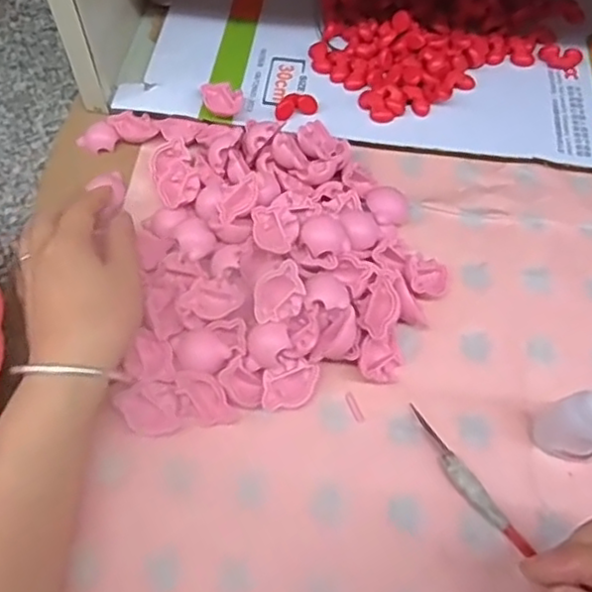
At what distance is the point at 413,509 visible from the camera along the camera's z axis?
0.377 metres

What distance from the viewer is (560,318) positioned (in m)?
0.421

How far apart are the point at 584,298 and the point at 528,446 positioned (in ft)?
0.333

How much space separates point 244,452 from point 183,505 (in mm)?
41

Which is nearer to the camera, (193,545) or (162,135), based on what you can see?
(193,545)

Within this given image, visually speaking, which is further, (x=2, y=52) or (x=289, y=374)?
(x=2, y=52)

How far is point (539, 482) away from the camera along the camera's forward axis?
38.5 centimetres

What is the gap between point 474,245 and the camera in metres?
0.441

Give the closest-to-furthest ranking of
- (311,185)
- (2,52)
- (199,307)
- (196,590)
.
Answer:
(196,590)
(199,307)
(311,185)
(2,52)

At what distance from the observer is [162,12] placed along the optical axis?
508 mm

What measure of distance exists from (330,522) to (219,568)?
61 millimetres

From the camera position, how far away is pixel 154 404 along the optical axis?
0.383 meters

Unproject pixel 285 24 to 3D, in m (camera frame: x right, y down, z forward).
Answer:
(-0.009, -0.224, 0.508)

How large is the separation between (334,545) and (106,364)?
0.149 metres

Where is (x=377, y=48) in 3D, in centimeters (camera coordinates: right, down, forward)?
(6.2, -19.1, 48.1)

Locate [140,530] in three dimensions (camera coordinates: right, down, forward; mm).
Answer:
(-83, 118, 367)

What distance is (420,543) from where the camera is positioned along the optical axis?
37.1 centimetres

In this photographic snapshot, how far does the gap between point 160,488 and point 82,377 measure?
0.078 meters

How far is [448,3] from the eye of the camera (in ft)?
1.599

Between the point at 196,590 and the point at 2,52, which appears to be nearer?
the point at 196,590

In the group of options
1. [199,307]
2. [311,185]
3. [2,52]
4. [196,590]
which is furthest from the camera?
[2,52]

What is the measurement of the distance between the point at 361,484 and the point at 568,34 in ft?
1.225

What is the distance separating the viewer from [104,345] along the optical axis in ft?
1.138
